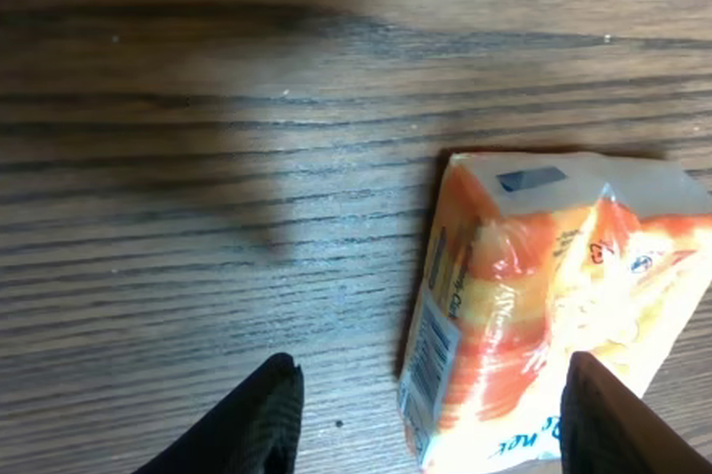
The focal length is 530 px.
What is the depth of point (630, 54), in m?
0.099
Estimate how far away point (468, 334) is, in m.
0.094
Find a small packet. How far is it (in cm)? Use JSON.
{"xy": [586, 240], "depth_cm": 9.1}
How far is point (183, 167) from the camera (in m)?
0.091
